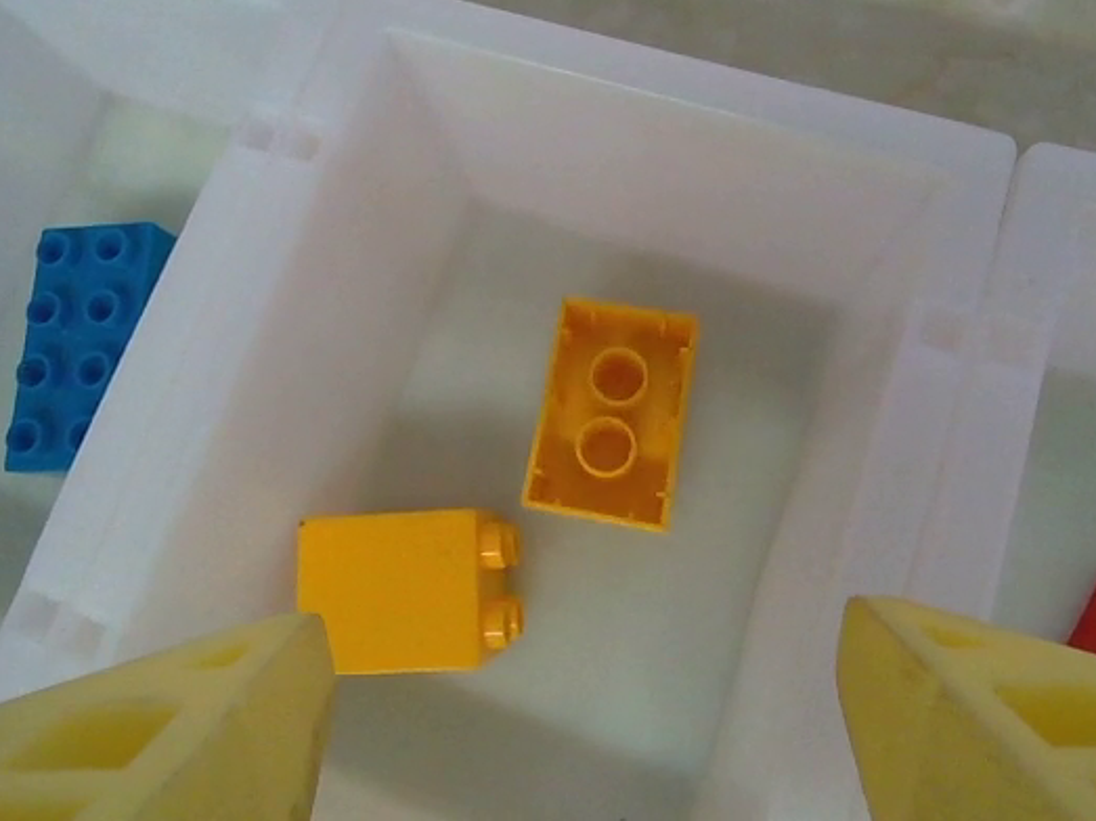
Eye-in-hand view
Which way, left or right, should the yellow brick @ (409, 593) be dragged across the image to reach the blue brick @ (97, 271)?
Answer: left
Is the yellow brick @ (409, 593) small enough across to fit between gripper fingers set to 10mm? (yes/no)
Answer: no
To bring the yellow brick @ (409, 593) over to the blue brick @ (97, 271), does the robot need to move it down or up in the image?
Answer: up
